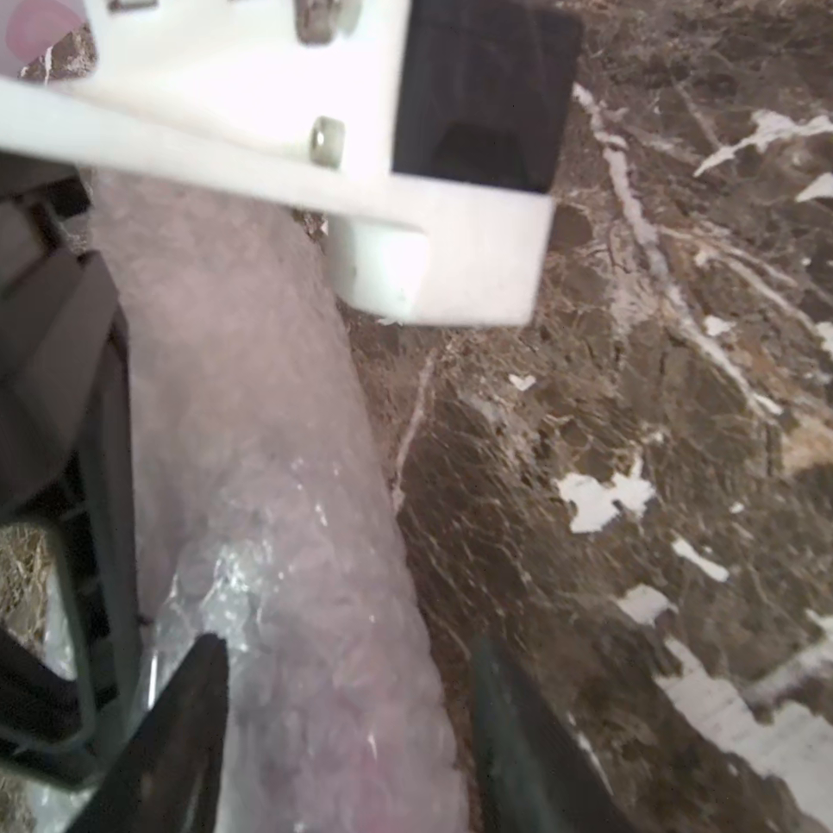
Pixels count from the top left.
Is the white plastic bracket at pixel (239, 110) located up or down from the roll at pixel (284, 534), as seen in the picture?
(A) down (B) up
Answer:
B
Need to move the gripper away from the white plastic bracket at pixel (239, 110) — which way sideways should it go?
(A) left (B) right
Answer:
B
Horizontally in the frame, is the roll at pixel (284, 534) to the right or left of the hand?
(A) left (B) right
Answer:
A
